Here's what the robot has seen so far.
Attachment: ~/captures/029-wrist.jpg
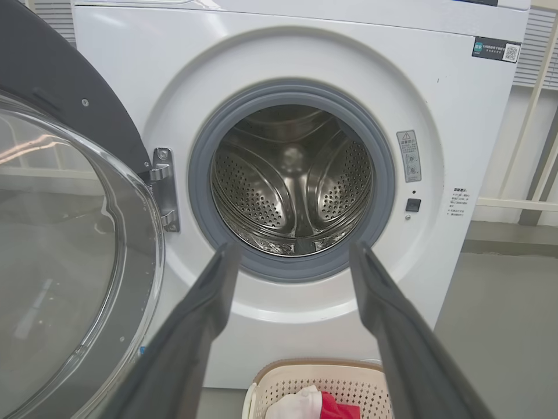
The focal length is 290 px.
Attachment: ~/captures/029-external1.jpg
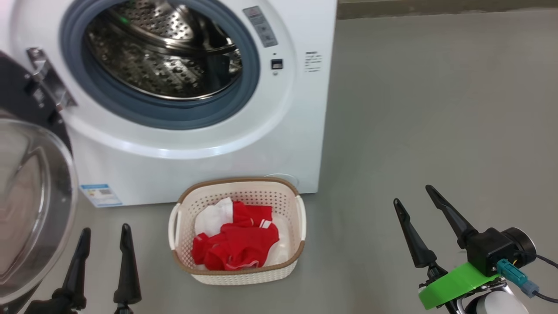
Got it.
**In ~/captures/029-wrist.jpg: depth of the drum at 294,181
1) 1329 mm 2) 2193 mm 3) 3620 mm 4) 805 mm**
4

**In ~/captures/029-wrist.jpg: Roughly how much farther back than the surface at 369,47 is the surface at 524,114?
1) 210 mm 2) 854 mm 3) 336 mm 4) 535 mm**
2

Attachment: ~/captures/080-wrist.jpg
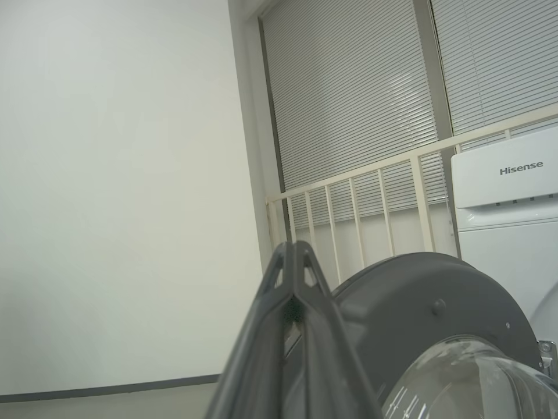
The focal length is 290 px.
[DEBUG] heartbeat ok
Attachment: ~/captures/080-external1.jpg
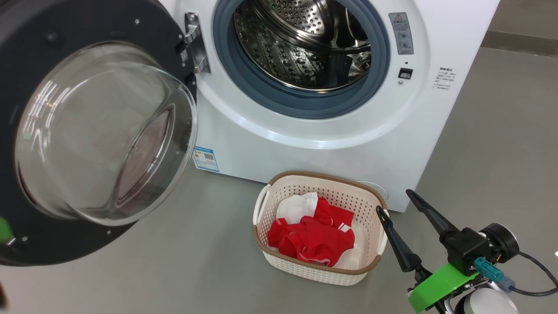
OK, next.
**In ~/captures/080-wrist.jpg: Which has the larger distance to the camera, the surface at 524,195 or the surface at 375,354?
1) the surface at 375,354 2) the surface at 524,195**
2

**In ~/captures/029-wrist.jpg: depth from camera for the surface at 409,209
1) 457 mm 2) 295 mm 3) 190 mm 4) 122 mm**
1

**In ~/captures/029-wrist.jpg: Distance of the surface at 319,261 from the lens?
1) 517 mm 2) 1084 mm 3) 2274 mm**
1

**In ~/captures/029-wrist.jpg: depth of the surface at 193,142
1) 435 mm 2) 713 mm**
1

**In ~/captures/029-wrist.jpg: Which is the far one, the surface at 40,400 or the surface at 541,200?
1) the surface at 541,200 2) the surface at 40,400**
1

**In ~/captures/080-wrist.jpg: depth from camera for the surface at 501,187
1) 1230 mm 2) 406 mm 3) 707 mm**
2

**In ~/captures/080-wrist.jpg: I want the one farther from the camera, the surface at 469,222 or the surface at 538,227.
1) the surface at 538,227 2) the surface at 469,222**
2

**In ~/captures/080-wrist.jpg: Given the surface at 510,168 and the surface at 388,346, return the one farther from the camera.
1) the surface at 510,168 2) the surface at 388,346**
1

